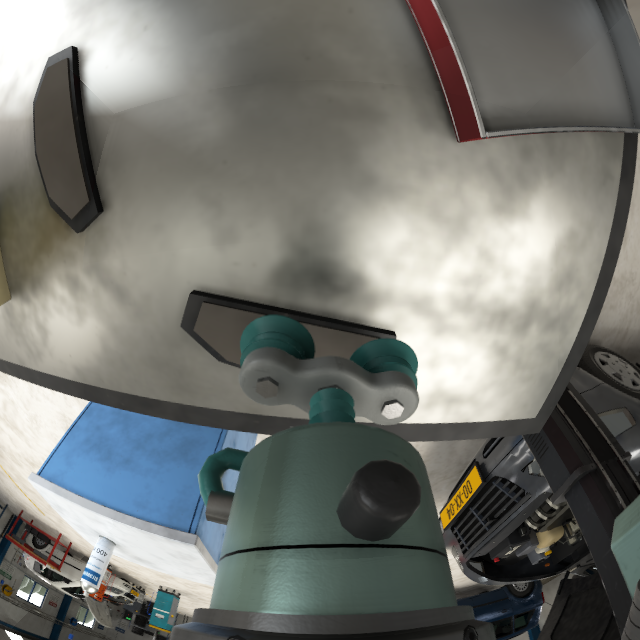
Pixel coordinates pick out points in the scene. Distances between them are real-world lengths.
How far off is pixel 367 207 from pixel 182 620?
59.077 ft

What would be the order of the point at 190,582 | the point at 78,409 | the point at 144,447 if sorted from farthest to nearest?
the point at 190,582
the point at 78,409
the point at 144,447

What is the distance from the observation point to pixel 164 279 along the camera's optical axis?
0.163 meters

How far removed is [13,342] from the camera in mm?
192

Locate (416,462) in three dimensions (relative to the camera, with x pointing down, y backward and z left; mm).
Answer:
(33, -63, -22)

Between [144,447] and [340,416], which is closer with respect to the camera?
[340,416]

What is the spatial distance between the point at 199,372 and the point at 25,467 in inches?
192.88

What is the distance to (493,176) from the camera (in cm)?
13.2

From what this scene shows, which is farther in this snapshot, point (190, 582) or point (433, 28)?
point (190, 582)

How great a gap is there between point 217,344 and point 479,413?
196 mm

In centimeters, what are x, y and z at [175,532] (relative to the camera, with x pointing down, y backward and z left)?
(46.0, -49.6, 31.3)

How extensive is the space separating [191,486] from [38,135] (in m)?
0.747

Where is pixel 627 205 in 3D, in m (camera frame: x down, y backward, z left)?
(-0.082, -0.127, -0.221)

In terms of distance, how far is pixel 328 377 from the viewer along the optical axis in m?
0.106

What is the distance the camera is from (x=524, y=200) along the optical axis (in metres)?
0.136

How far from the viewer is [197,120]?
123mm

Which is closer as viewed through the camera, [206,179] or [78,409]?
[206,179]

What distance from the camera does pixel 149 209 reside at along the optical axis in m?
0.144

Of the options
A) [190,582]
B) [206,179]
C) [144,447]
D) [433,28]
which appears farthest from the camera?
[190,582]

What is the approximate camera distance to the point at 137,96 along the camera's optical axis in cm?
11.4

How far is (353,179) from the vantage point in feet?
0.453

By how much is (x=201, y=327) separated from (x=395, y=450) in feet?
0.456

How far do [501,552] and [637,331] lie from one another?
5.554ft
